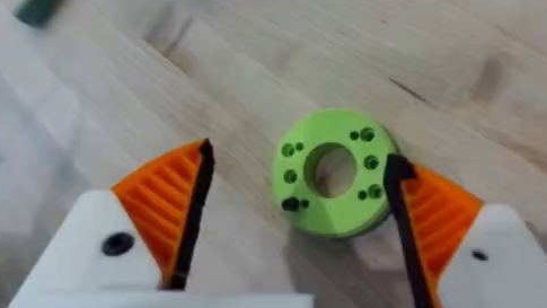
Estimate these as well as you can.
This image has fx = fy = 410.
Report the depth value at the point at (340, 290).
~27.6 centimetres.

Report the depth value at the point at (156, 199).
~17.6 centimetres.

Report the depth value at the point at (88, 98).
~42.4 centimetres.

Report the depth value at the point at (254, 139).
~32.8 centimetres.

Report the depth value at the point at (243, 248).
~31.3 centimetres.

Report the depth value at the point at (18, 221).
~42.7 centimetres.

